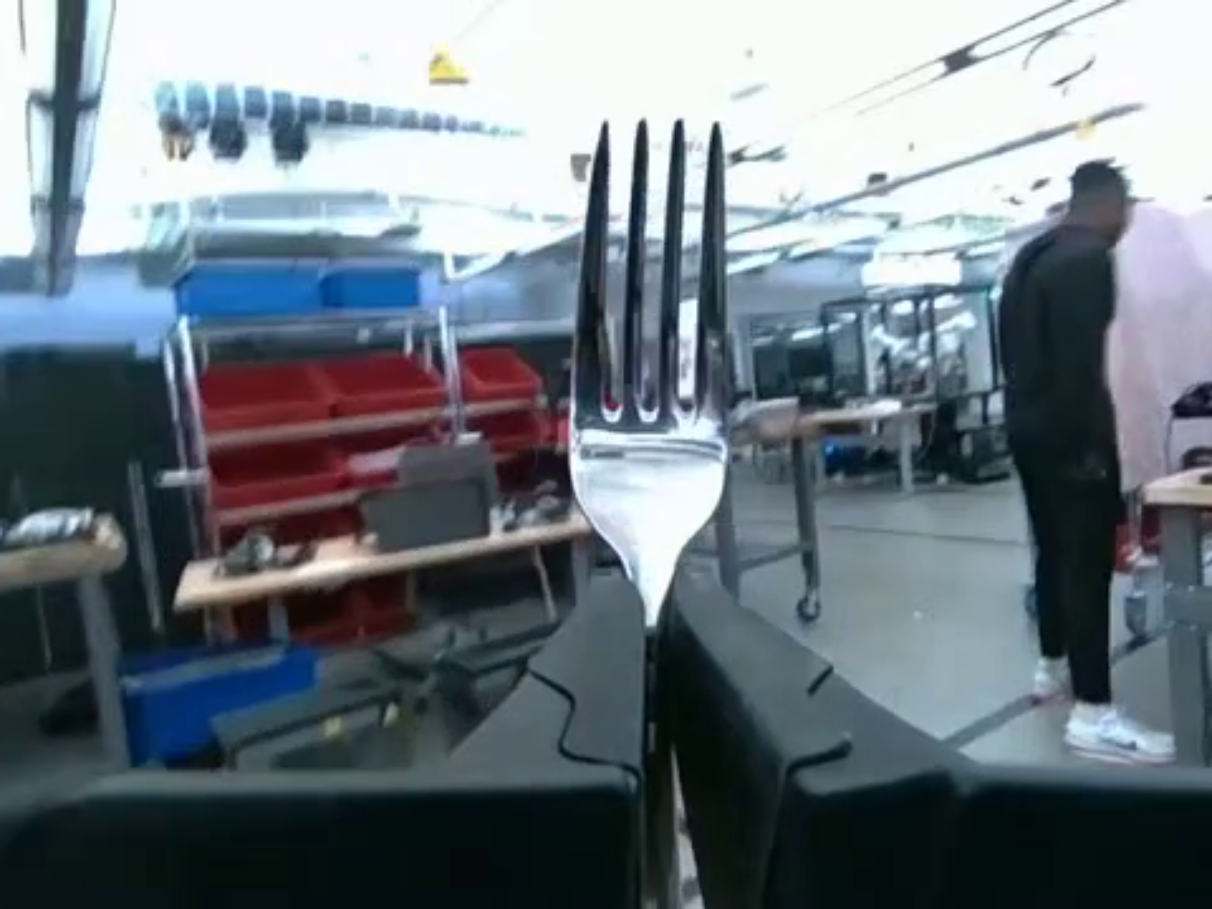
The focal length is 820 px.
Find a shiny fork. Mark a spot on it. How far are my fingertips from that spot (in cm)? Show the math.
Where the fingertips would meet: at (655, 598), depth: about 10.9 cm
Shiny fork: at (647, 445), depth: about 11.6 cm
Forward = object depth - fingertip depth = 11.6 - 10.9 = 0.7 cm
Right of the fingertips: about 0.0 cm
Down from the fingertips: about -2.0 cm
Total distance = sqrt(forward^2 + right^2 + down^2) = sqrt(0.7^2 + 0.0^2 + (-2.0)^2) = 2.1 cm
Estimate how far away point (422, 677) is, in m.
3.333
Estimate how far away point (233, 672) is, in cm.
237.8
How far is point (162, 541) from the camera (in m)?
4.020
